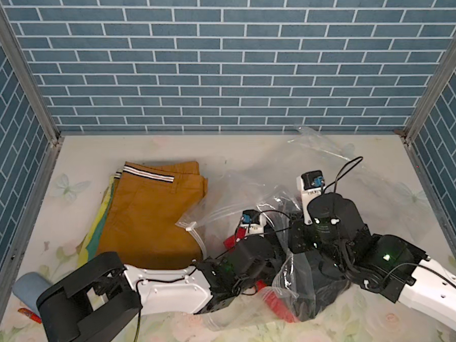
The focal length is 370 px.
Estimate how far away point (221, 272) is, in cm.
68.7
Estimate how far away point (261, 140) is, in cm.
122.0
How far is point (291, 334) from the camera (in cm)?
83.9
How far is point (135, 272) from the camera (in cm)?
51.9
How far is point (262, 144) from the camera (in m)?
1.22
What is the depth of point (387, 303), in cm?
88.8
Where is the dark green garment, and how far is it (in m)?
(91, 253), 0.874 m
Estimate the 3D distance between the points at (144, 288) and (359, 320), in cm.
58.3
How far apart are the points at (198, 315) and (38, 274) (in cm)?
49.7
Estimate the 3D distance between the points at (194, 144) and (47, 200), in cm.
46.6
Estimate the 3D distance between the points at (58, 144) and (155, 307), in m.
0.86
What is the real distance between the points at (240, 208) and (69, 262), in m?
0.48
